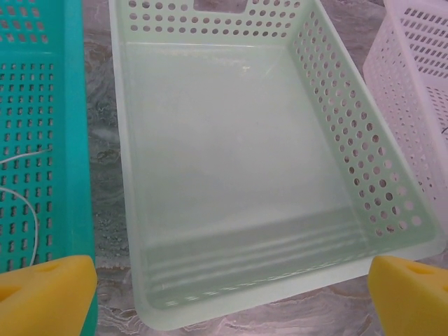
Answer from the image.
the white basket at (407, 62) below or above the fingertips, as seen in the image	Above.
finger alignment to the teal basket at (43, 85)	Left: 204mm and up: 26mm.
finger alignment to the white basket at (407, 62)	Right: 191mm and up: 48mm.
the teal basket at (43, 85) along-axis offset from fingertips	234mm.
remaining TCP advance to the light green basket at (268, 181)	203mm.
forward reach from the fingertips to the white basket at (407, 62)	250mm.
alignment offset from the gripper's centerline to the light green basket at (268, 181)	Right: 42mm and down: 74mm.
